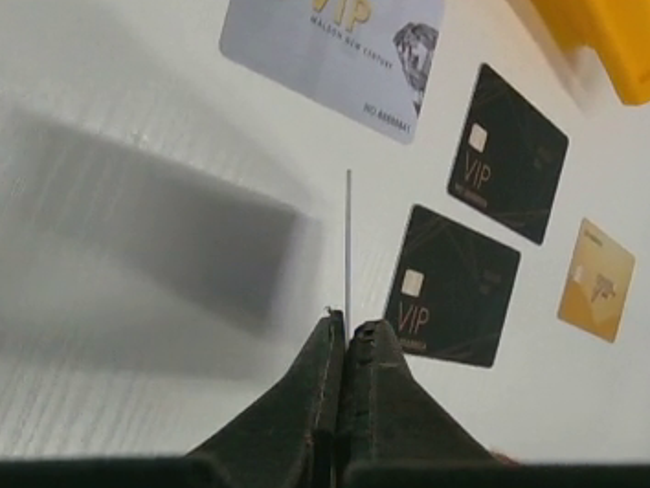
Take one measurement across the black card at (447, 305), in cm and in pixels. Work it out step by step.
Physical size ≈ 5.2 cm
Opposite edges: (434, 356), (468, 228)
Apparent size = √((468 − 434)² + (356 − 228)²) = 132 px
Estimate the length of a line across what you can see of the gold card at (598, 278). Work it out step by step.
Physical size ≈ 5.3 cm
Opposite edges: (586, 330), (609, 237)
Apparent size = √((609 − 586)² + (330 − 237)²) = 96 px
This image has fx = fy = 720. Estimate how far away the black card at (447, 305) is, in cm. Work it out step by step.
Distance from the camera = focal length × physical size ÷ apparent size = 720 × 5.2 ÷ 132 = 28.4 cm
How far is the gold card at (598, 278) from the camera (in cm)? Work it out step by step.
Distance from the camera = focal length × physical size ÷ apparent size = 720 × 5.3 ÷ 96 = 39.8 cm
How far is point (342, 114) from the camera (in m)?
0.223
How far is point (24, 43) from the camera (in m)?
0.148
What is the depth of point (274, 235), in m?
0.210
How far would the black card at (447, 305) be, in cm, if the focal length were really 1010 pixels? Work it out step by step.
Distance from the camera = focal length × physical size ÷ apparent size = 1010 × 5.2 ÷ 132 = 39.8 cm
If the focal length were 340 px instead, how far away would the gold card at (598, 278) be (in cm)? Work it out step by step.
Distance from the camera = focal length × physical size ÷ apparent size = 340 × 5.3 ÷ 96 = 18.8 cm
